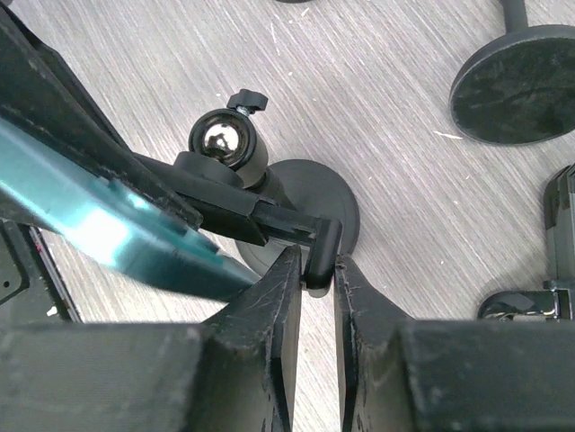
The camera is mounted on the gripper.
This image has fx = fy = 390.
**Question:** Guess how far pixel column 538, row 309 is from the lens. Use inches. A rough figure will do. Answer in JSON.
**Answer:** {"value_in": 11}

**Question:** Camera-to-pixel column 382, row 198 range, in inches? A rough figure will do. Answer in JSON.
**Answer:** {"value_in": 13}

**Question:** What's farther from the viewpoint: pixel column 396, row 66 or pixel column 101, row 402? Answer in JSON.
**Answer:** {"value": "pixel column 396, row 66"}

